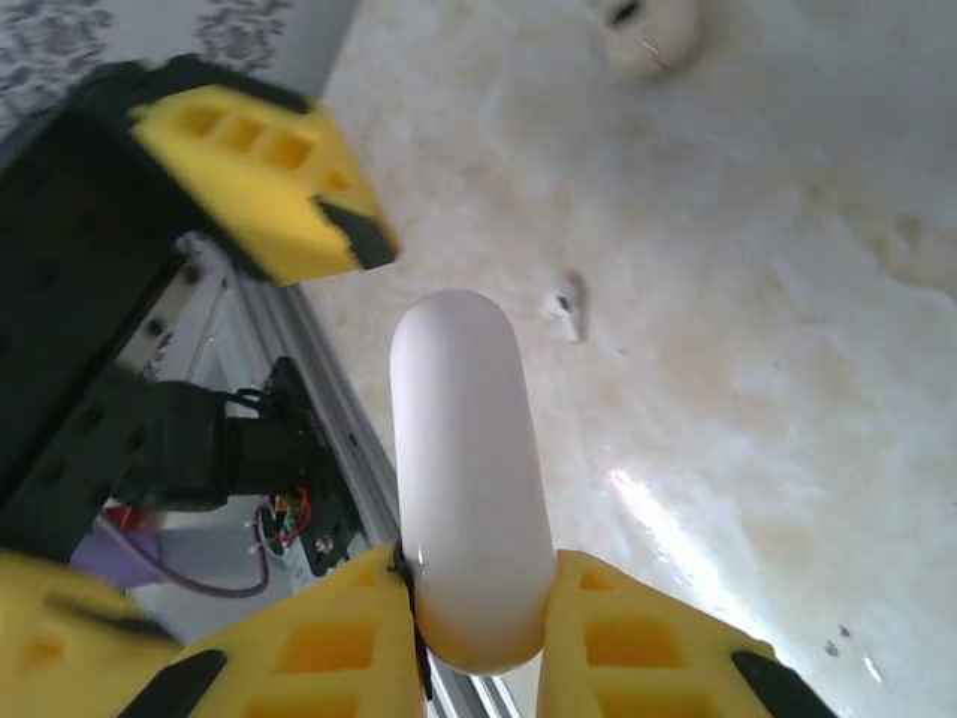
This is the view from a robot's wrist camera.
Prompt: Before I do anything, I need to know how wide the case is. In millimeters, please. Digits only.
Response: 20

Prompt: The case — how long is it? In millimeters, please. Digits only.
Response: 54

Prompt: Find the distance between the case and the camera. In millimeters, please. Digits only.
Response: 80

